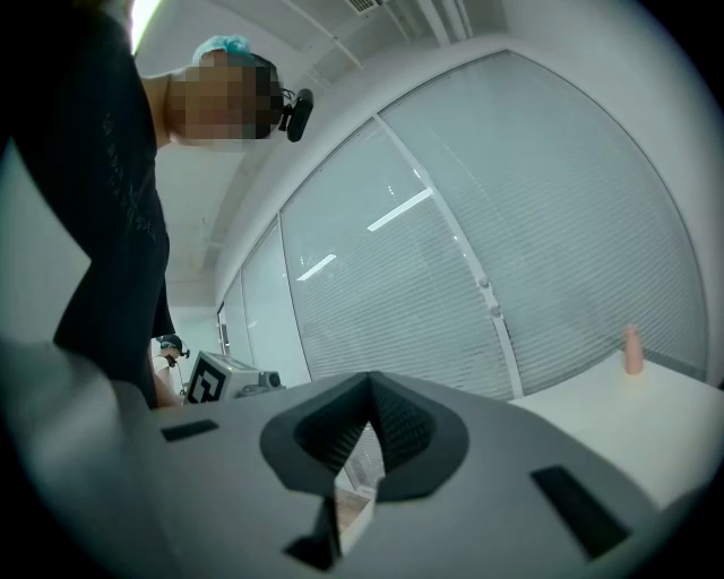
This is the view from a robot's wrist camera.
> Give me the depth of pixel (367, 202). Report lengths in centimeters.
83.8 cm
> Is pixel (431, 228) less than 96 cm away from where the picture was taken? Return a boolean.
true
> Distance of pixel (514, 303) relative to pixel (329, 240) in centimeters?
92.2 cm
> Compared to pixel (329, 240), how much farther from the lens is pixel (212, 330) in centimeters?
110.4 cm
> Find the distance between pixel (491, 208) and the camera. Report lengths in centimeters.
54.2 cm
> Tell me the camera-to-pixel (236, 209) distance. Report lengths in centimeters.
169.3 cm
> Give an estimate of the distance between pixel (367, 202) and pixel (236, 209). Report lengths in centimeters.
185.3 cm
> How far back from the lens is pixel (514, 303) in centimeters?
49.2 cm
